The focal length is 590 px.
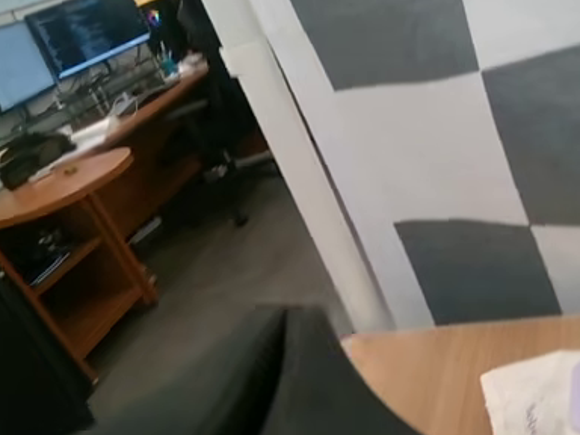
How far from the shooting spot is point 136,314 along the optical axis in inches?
100.70

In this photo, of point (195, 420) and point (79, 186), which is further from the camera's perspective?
point (79, 186)

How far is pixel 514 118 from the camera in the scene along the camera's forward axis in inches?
17.84

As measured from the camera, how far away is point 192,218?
3.320 meters

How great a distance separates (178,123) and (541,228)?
7.778ft

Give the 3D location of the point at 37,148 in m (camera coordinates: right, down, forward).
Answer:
(-0.927, -0.256, 2.290)

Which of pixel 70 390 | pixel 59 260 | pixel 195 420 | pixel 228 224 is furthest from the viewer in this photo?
pixel 228 224

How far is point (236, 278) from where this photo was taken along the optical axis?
2.428 meters

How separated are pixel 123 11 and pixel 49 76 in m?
0.479

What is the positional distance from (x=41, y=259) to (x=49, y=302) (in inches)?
16.92

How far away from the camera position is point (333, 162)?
552 mm

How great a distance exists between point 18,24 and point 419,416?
8.479ft

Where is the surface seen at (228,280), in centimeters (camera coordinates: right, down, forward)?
(-24.2, 25.5, 245.0)

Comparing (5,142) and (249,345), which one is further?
(5,142)

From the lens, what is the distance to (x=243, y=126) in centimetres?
275.8

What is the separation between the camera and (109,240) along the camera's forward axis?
2.372m

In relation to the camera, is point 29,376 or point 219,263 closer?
point 29,376

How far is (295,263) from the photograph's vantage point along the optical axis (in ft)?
7.602

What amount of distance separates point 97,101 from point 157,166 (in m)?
0.399

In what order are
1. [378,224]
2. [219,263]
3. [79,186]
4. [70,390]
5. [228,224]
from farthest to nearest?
[228,224] → [219,263] → [79,186] → [70,390] → [378,224]

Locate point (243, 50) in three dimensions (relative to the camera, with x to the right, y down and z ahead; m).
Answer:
(-0.037, -0.140, 0.498)

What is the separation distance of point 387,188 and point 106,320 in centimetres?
202.4

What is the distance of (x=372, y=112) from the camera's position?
0.509 meters
